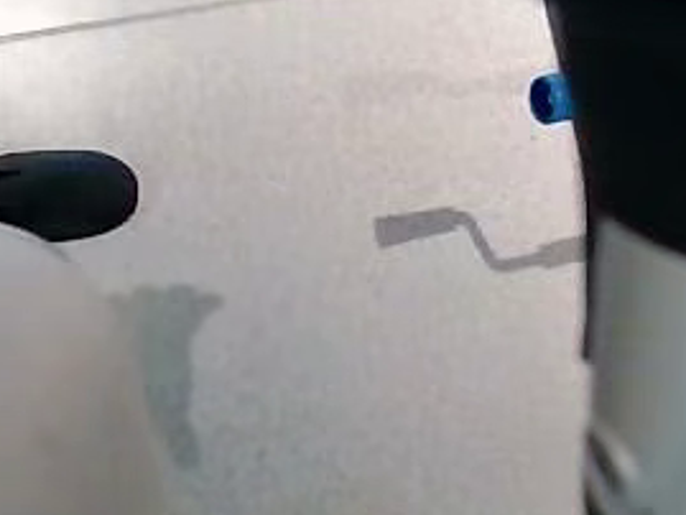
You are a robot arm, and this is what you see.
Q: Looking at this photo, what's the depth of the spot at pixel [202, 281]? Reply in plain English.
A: The range from the camera to the spot at pixel [202, 281] is 0.612 m.
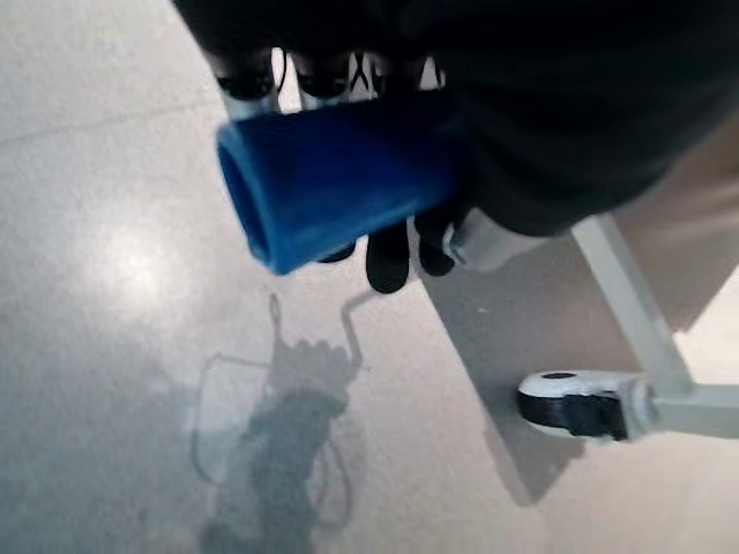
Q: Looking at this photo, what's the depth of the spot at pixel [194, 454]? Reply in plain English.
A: The range from the camera to the spot at pixel [194, 454] is 0.326 m.
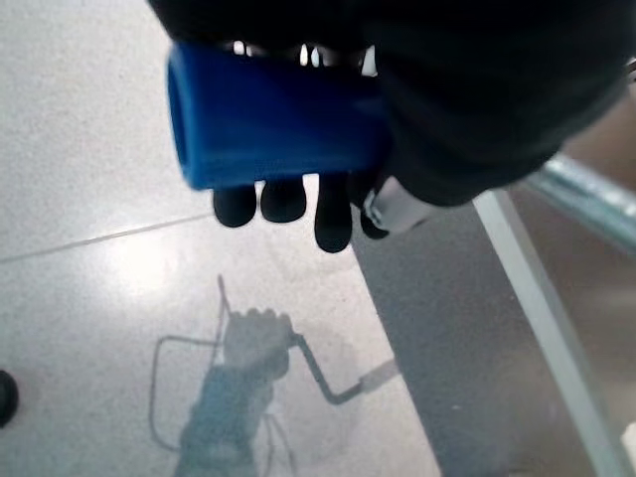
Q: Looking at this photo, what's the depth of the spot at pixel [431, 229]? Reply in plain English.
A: The range from the camera to the spot at pixel [431, 229] is 0.538 m.
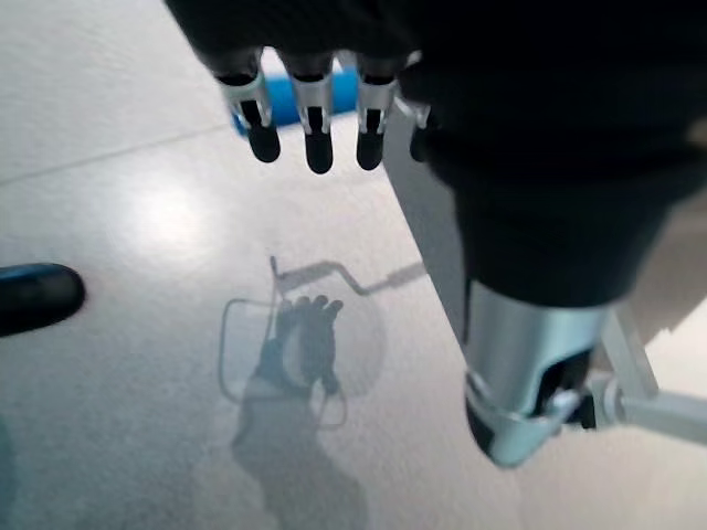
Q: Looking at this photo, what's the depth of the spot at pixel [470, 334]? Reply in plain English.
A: The range from the camera to the spot at pixel [470, 334] is 0.105 m.
